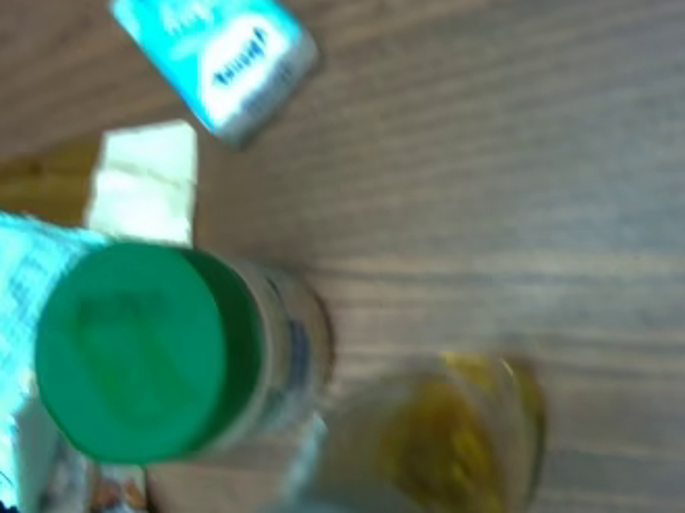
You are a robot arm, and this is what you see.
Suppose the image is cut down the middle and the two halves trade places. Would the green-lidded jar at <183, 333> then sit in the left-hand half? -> no
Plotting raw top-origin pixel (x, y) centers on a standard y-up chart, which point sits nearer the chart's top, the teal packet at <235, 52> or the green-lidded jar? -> the green-lidded jar
